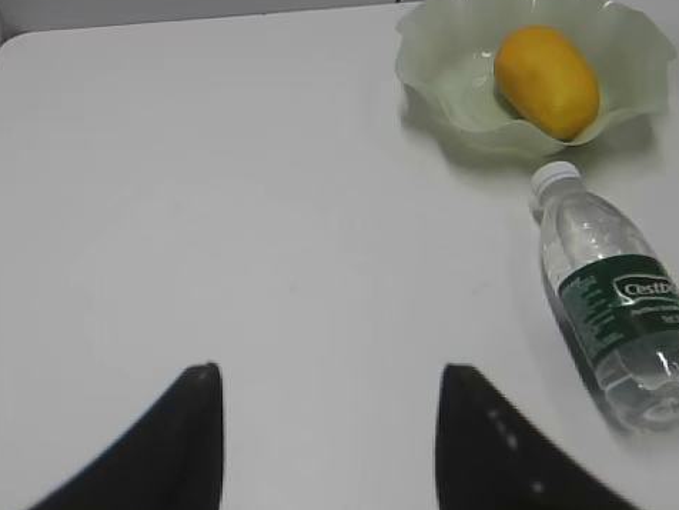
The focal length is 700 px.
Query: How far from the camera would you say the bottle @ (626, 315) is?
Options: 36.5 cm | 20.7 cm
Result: 36.5 cm
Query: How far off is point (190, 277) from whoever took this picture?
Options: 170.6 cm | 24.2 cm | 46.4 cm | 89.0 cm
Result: 46.4 cm
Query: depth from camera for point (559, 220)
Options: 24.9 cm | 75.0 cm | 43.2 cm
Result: 43.2 cm
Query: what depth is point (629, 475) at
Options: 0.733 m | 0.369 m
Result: 0.369 m
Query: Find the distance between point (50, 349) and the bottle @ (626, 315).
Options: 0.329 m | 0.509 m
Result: 0.329 m
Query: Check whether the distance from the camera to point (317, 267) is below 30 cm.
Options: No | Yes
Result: No
